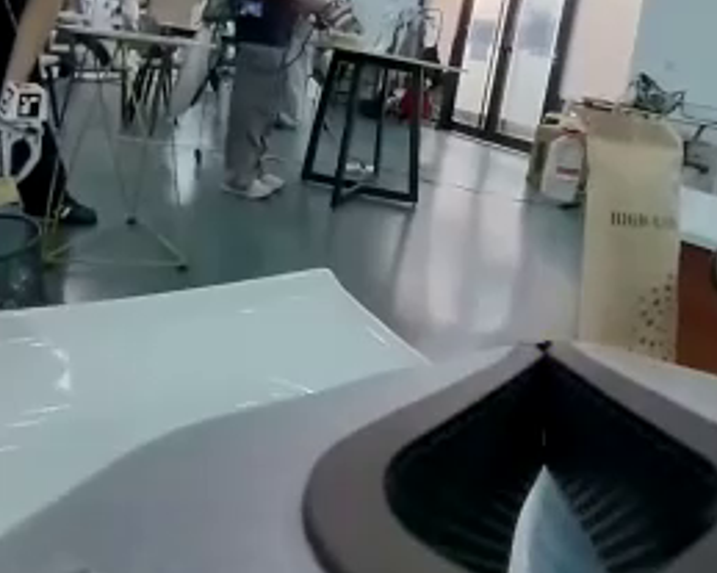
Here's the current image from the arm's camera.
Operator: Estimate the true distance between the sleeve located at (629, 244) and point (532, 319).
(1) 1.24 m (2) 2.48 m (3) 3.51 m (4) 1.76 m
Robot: (1)
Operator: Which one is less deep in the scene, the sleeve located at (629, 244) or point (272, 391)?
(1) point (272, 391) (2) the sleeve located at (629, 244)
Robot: (2)
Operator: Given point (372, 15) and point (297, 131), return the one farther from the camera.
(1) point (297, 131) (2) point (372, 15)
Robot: (2)
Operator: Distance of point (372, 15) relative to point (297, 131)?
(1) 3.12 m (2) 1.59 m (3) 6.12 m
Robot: (1)
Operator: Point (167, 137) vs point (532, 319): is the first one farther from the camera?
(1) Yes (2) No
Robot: (1)
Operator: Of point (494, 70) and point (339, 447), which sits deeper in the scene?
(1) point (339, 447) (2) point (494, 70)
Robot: (2)
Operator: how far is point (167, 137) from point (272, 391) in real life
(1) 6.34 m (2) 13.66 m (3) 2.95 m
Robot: (3)
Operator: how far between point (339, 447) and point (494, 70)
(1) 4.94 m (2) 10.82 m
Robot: (1)
